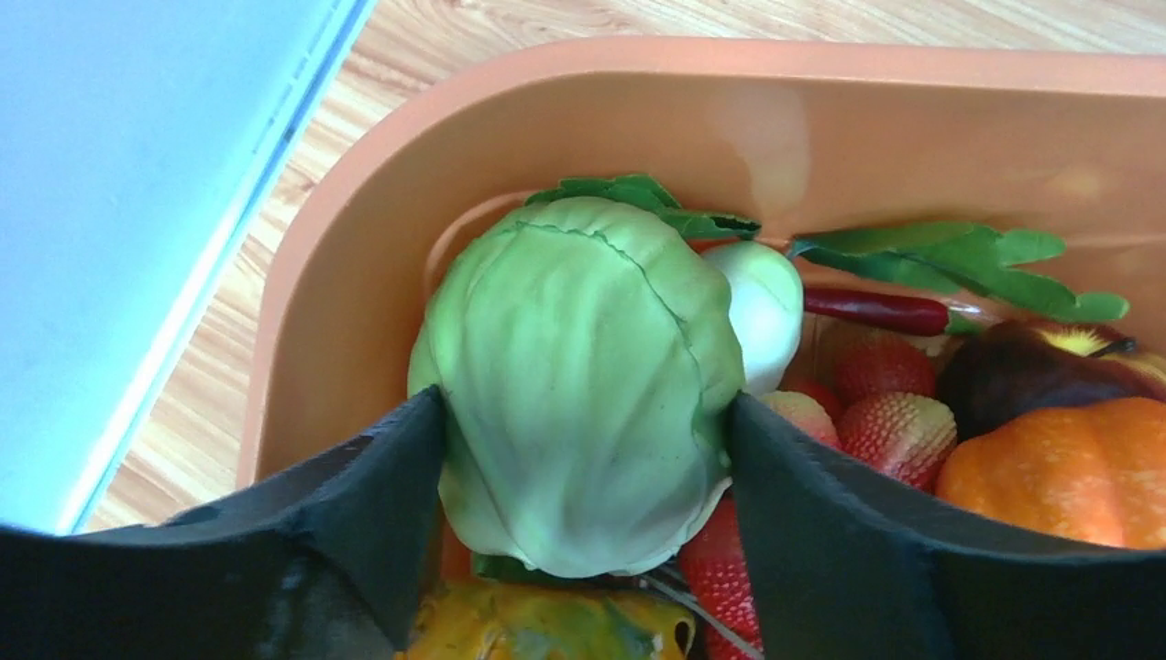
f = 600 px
Could a parallel gripper set to 200 millimeters close around the soft-looking cabbage at <576, 349>? (yes/no) Answer: yes
please estimate depth for the soft-looking cabbage at <576, 349>
Use a full sentence. Answer: The soft-looking cabbage at <576, 349> is at a depth of 122 millimeters.
